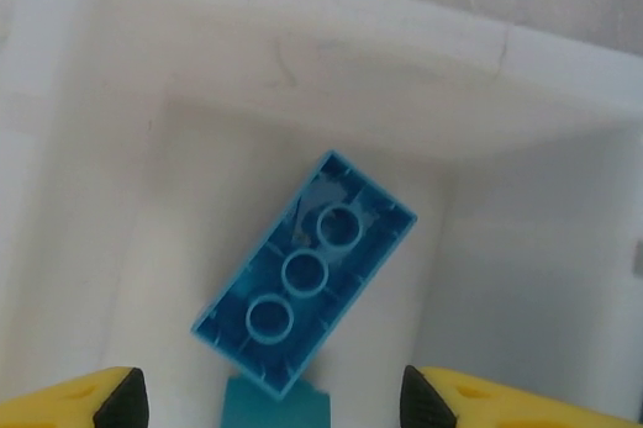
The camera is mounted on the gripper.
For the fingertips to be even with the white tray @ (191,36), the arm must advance 3.0 cm.
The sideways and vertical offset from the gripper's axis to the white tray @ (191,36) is 1.6 cm left and 6.2 cm up.
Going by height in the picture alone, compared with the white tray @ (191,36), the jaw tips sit lower.
